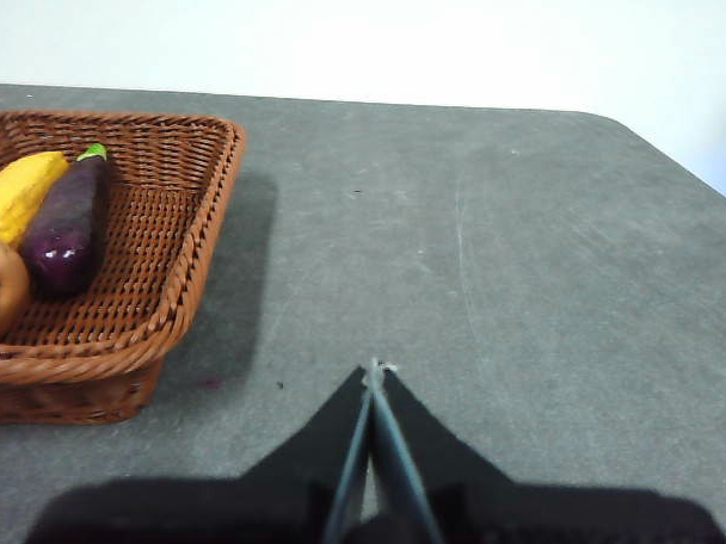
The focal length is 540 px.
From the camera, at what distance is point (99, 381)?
9.03 inches

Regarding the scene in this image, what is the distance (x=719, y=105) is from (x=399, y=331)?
66.9 centimetres

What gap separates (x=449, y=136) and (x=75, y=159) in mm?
394

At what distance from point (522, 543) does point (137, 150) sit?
1.434ft

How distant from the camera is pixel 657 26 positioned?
2.192 feet

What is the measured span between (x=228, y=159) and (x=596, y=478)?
296mm

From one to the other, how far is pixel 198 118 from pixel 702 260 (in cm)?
41.5

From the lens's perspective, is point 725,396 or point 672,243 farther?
point 672,243

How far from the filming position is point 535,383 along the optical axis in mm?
300

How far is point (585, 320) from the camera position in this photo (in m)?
0.351

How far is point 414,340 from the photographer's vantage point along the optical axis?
1.060 ft

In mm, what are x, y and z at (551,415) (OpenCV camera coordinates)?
(99, 76, 281)

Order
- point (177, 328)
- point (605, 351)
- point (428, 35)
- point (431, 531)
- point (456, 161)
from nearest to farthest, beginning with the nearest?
1. point (431, 531)
2. point (177, 328)
3. point (605, 351)
4. point (456, 161)
5. point (428, 35)

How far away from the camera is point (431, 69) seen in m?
0.691

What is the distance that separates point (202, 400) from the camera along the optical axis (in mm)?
275

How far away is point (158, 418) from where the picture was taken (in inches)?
10.38

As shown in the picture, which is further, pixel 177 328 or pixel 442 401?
pixel 442 401

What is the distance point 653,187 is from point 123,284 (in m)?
0.499

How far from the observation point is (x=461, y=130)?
661mm

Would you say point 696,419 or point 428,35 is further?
point 428,35

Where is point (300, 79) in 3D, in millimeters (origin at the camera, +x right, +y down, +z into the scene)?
(-80, -247, 693)

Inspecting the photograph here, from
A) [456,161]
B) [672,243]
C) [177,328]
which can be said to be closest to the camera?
[177,328]

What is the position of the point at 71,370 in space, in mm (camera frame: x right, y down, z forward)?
(-108, 36, 203)
